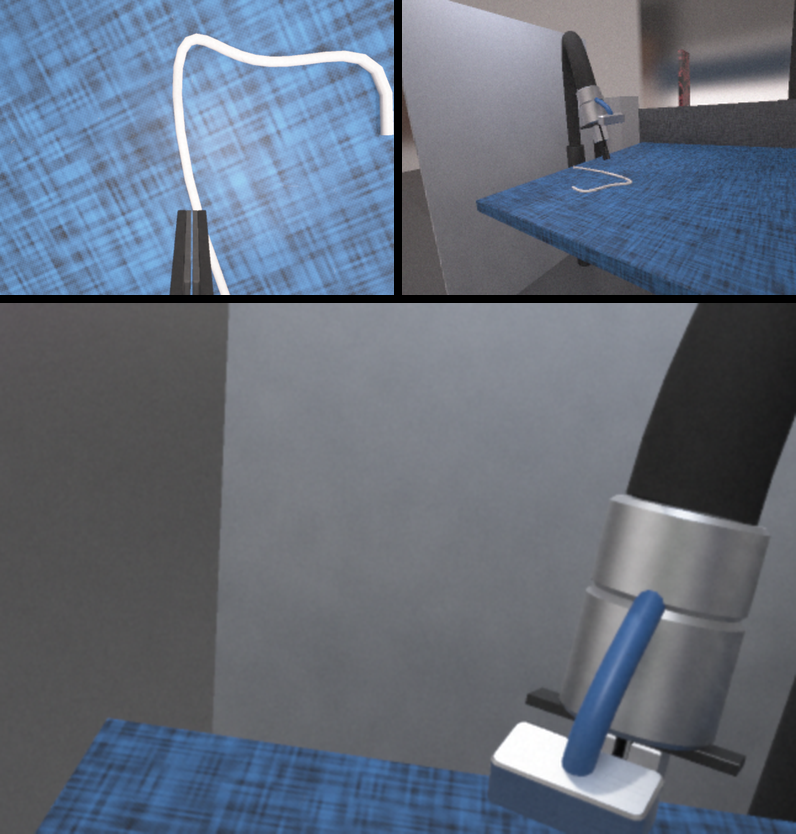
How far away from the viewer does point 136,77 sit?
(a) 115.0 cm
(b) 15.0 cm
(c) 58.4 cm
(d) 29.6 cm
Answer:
b
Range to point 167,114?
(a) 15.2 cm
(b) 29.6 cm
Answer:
a
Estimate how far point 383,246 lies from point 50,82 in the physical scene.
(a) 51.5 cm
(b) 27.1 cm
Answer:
b
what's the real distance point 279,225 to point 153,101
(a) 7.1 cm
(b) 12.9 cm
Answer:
b
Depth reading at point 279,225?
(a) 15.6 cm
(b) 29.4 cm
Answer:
a
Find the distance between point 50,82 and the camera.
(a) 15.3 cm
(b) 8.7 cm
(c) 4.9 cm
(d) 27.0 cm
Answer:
a
